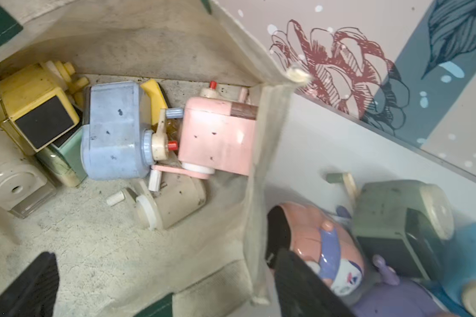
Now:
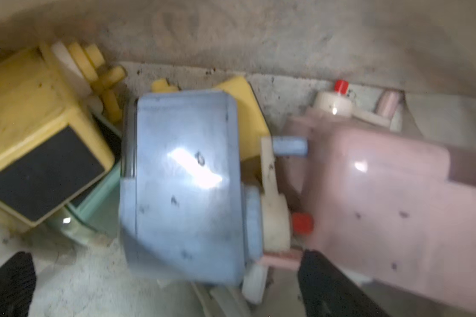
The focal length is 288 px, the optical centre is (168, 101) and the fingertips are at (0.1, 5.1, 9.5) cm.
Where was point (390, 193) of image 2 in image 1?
[208, 124]
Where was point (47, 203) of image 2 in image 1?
[44, 138]
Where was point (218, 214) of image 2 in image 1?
[128, 136]
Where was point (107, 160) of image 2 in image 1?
[75, 118]
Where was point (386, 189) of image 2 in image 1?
[206, 122]
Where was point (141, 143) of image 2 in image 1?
[92, 107]
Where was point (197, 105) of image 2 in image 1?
[119, 87]
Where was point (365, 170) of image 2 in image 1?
[197, 114]
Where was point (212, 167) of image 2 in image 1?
[125, 115]
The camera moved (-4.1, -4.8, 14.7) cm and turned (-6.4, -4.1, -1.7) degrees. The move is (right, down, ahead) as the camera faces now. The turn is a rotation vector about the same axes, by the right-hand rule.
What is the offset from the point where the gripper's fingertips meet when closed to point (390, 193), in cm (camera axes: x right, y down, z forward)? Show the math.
Match in image 1: (208, 124)
Lens distortion: small
Without the rotation = (208, 124) rotated by (6.4, 4.1, 1.7) degrees = (229, 93)
Disparity in x = 229 - 390 = -161 px
Pixels from centre = 229 - 168 = 61 px
Depth = (focal length × move right - pixels from centre × move ahead) / disparity = (288 × (-4.1) - 61 × 14.7) / (-161) = (-1180.8 - 896.7) / (-161) = -2077.5 / (-161) = 12.9 cm
Right of the camera ≈ 10.0 cm
Down from the camera ≈ 3.8 cm
Offset = (right, down, depth) - fingertips = (10.0, 3.8, 12.9) - (0.1, 5.1, 9.5) = (9.9, -1.3, 3.4) cm
Is that point where the fingertips would close? no
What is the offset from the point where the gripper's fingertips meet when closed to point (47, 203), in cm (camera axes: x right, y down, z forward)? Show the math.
Match in image 1: (44, 138)
Lens distortion: small
Without the rotation = (44, 138) rotated by (6.4, 4.1, 1.7) degrees = (68, 102)
Disparity in y = 102 - 203 = -101 px
Pixels from centre = 102 - 101 = 1 px
Depth = (focal length × move down - pixels from centre × move ahead) / disparity = (288 × (-4.8) - 1 × 14.7) / (-101) = (-1382.4 - 14.7) / (-101) = -1397.1 / (-101) = 13.8 cm
Right of the camera ≈ -5.8 cm
Down from the camera ≈ 4.6 cm
Offset = (right, down, depth) - fingertips = (-5.8, 4.6, 13.8) - (0.1, 5.1, 9.5) = (-5.9, -0.5, 4.3) cm
Is that point where the fingertips would close? no
